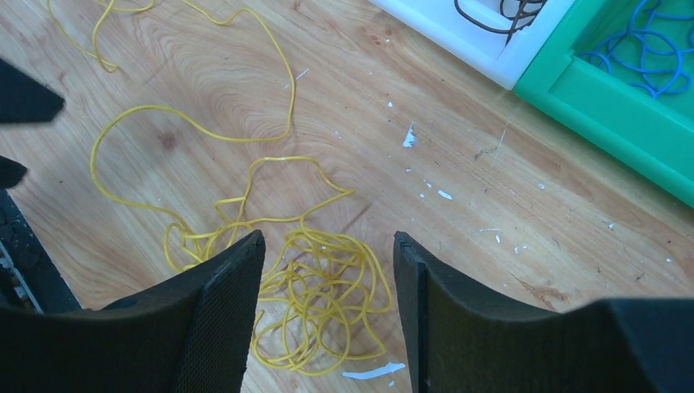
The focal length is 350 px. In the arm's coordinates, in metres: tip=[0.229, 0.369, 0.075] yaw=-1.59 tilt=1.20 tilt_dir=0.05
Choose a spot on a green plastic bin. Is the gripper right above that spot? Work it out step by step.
Green plastic bin: at (639, 126)
Going straight down, the gripper lands at: (352, 261)
Error right in the picture ~ 0.141 m
Error up in the picture ~ 0.053 m
Picture right, in the arm's axes = (cos(yaw), sin(yaw)) = (cos(-1.59), sin(-1.59)) = (-0.019, -1.000)
Picture up, in the arm's axes = (-sin(yaw), cos(yaw)) = (1.000, -0.019)
Move = error right * picture right + error up * picture up = 0.141 * (-0.019, -1.000) + 0.053 * (1.000, -0.019) = (0.050, -0.142) m
New position = tip + move = (0.229, 0.369) + (0.050, -0.142) = (0.279, 0.227) m
Length of the move = sqrt(0.050**2 + (-0.142)**2) = 0.151 m
Lined up (within 0.02 m)? 0.151 >= 0.02, so no
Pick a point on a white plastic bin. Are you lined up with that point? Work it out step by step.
White plastic bin: at (499, 60)
Going straight down, the gripper lands at: (352, 261)
Error right in the picture ~ 0.086 m
Error up in the picture ~ 0.100 m
Picture right, in the arm's axes = (cos(yaw), sin(yaw)) = (cos(-1.59), sin(-1.59)) = (-0.019, -1.000)
Picture up, in the arm's axes = (-sin(yaw), cos(yaw)) = (1.000, -0.019)
Move = error right * picture right + error up * picture up = 0.086 * (-0.019, -1.000) + 0.100 * (1.000, -0.019) = (0.098, -0.088) m
New position = tip + move = (0.229, 0.369) + (0.098, -0.088) = (0.327, 0.281) m
Length of the move = sqrt(0.098**2 + (-0.088)**2) = 0.132 m
Lined up (within 0.02 m)? 0.132 >= 0.02, so no
